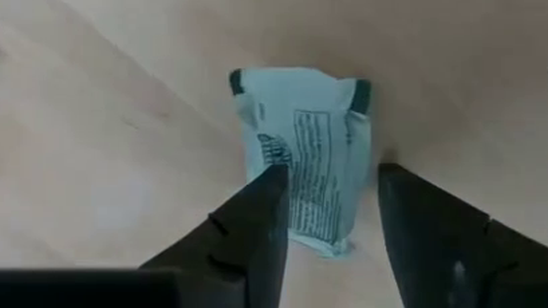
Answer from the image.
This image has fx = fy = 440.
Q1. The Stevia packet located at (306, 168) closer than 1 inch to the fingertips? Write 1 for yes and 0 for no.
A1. 1

